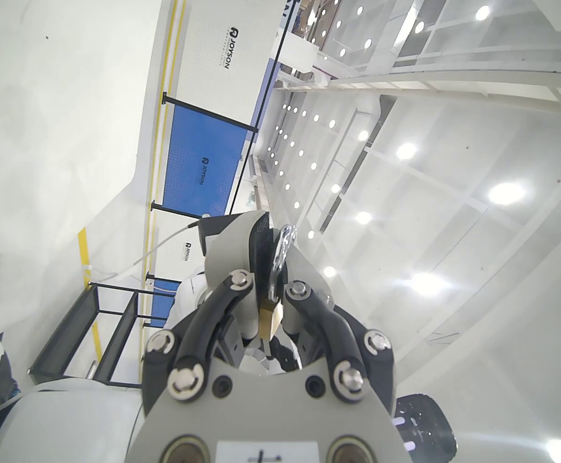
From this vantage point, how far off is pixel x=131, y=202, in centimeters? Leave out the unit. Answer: 245
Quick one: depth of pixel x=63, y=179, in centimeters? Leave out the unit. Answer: 27
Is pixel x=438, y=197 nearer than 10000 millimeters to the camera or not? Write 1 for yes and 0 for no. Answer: 1
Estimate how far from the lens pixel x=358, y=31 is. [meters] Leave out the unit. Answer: 9.43
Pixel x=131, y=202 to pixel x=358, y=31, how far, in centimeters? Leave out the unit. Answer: 1218
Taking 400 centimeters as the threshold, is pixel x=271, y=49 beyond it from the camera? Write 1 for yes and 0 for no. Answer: 0
